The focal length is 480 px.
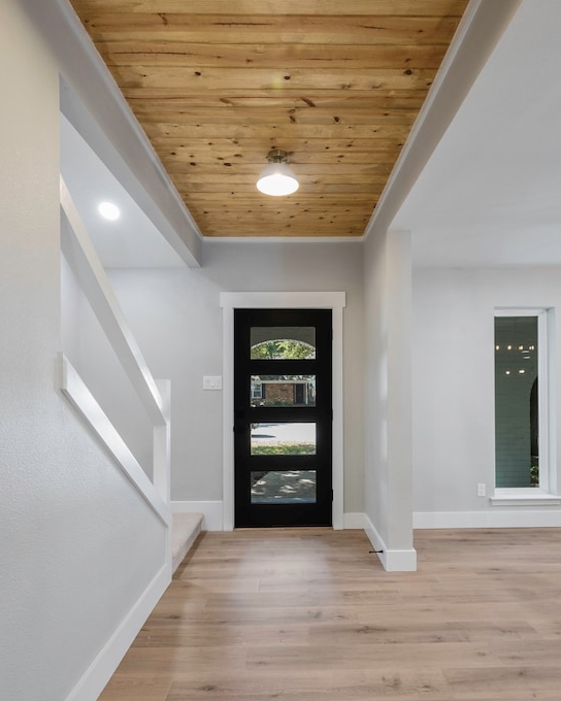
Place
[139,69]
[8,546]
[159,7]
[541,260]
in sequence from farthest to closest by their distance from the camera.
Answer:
[541,260] → [139,69] → [159,7] → [8,546]

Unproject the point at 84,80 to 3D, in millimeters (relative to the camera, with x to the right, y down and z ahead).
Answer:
(-688, -945, 1730)

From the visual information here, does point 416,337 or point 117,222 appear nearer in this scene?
point 117,222

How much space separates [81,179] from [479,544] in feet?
11.8

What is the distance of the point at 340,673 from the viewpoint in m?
2.01

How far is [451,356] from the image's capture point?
13.4 feet

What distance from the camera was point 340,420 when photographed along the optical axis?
405 centimetres

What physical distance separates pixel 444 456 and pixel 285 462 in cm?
135

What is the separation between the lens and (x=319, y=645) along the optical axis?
222 centimetres

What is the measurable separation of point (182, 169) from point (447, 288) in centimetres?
244

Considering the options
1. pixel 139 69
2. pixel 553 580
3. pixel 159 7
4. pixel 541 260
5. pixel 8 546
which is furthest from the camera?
pixel 541 260

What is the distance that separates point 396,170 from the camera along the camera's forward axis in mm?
2689

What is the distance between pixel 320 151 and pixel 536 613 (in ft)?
8.82

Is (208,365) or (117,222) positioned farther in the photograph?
(208,365)

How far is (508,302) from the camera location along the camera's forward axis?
4.12 m

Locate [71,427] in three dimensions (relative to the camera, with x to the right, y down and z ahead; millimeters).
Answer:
(-696, 257, 1632)

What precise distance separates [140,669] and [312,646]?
0.76 metres

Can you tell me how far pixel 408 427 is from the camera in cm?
310

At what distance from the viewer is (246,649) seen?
7.24 feet

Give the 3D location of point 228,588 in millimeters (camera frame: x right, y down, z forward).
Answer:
(-307, 1410, 2859)

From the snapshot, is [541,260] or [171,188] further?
[541,260]

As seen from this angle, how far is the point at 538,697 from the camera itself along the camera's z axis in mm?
1848

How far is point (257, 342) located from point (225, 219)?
108 centimetres
